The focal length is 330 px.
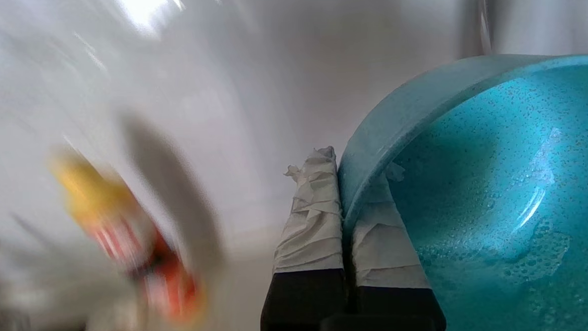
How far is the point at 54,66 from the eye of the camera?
0.360 m

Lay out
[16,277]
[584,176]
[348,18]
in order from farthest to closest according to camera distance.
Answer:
1. [16,277]
2. [348,18]
3. [584,176]

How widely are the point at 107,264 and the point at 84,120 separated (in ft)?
0.800

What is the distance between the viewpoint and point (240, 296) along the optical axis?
41.3 cm

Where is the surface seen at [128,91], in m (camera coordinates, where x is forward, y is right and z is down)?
(0.382, -0.190, -0.085)

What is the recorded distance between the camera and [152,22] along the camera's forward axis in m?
0.346

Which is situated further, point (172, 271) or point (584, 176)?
point (172, 271)

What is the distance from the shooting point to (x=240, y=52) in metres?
0.371

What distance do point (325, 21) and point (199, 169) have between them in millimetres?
248

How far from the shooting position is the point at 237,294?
0.418m

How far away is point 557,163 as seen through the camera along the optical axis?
0.158 metres

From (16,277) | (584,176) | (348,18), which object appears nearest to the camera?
(584,176)

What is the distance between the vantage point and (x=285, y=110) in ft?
1.365

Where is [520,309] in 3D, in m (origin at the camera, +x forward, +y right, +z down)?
(0.160, 0.116, 0.074)

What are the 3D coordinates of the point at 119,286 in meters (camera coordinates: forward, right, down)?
(0.488, -0.261, 0.182)

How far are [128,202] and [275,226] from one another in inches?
8.75

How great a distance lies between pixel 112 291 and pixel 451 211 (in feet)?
1.639

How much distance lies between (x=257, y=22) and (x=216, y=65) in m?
0.066

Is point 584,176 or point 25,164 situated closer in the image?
point 584,176

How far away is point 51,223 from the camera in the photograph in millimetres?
473

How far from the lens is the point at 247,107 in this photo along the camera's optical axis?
408mm

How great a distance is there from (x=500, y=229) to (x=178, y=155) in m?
0.375

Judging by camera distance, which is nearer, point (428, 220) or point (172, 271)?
point (428, 220)
